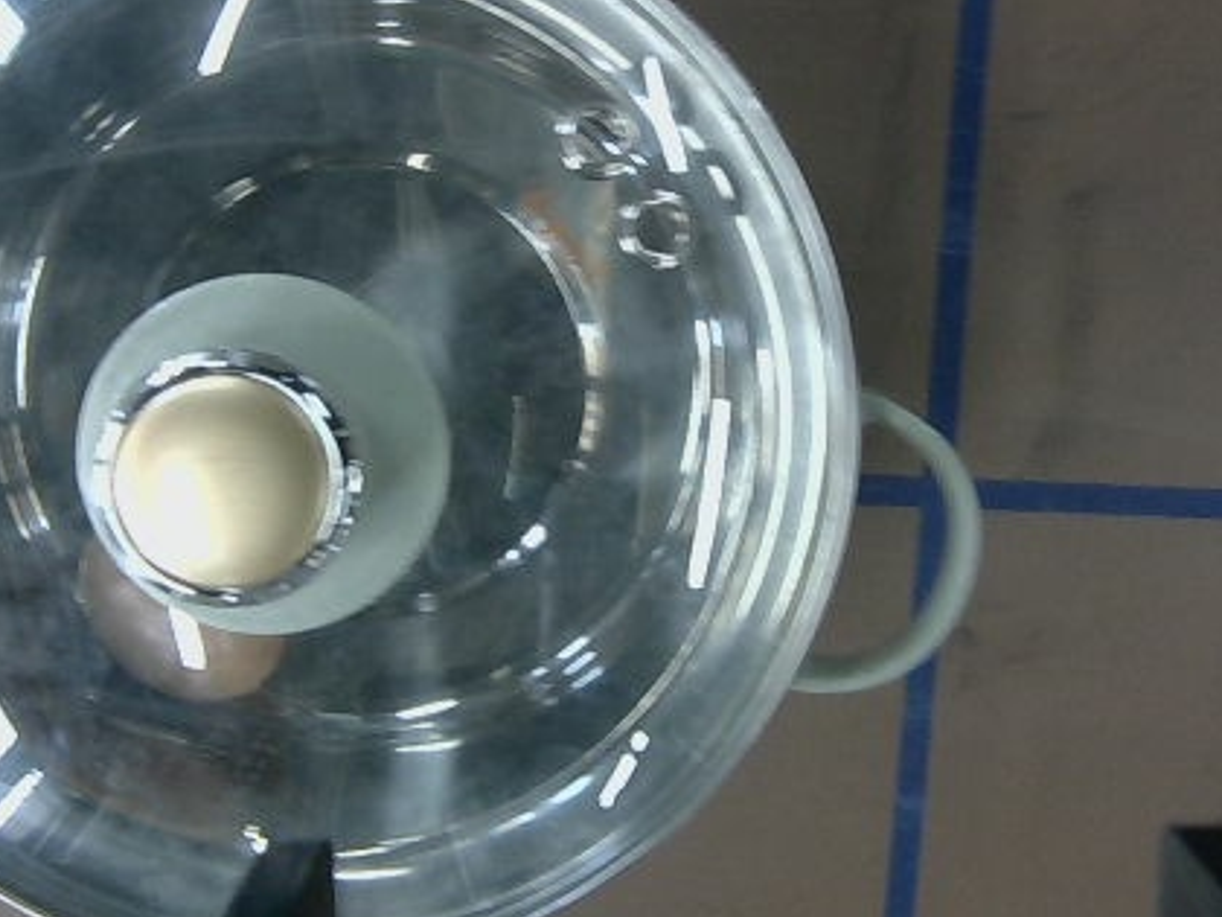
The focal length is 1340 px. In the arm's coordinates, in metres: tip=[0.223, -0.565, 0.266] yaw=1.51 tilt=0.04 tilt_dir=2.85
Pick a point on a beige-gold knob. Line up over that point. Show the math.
Beige-gold knob: at (225, 481)
Spot straight below the gripper: (683, 585)
Gap right in the picture ≈ -0.077 m
Gap up in the picture ≈ 0.039 m
Picture right, in the arm's axes = (cos(yaw), sin(yaw)) = (cos(1.51), sin(1.51)) = (0.061, 0.998)
Picture up, in the arm's axes = (-sin(yaw), cos(yaw)) = (-0.998, 0.061)
Move = gap right · picture right + gap up · picture up = -0.077 · (0.061, 0.998) + 0.039 · (-0.998, 0.061) = (-0.044, -0.074) m
New position = tip + move = (0.223, -0.565) + (-0.044, -0.074) = (0.179, -0.639) m
Distance to move = √((-0.044)² + (-0.074)²) = 0.086 m
Lined up already (within 0.02 m)? 0.086 ≥ 0.02, so no
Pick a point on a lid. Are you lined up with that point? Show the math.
Lid: at (289, 379)
Spot straight below the gripper: (683, 585)
Gap right in the picture ≈ -0.067 m
Gap up in the picture ≈ 0.055 m
Picture right, in the arm's axes = (cos(yaw), sin(yaw)) = (cos(1.51), sin(1.51)) = (0.061, 0.998)
Picture up, in the arm's axes = (-sin(yaw), cos(yaw)) = (-0.998, 0.061)
Move = gap right · picture right + gap up · picture up = -0.067 · (0.061, 0.998) + 0.055 · (-0.998, 0.061) = (-0.059, -0.064) m
New position = tip + move = (0.223, -0.565) + (-0.059, -0.064) = (0.164, -0.629) m
Distance to move = √((-0.059)² + (-0.064)²) = 0.087 m
Lined up (within 0.02 m)? 0.087 ≥ 0.02, so no
